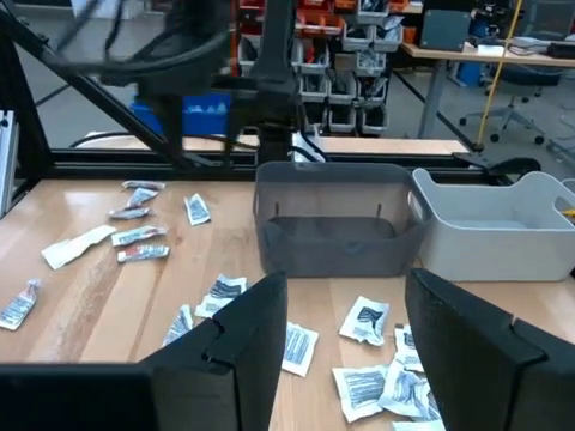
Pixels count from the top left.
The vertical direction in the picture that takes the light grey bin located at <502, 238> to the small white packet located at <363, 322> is down.
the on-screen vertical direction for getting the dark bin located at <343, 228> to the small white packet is down
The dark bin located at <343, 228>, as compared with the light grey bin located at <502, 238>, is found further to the left in the image.
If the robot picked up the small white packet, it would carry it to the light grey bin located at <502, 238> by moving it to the right in the frame.
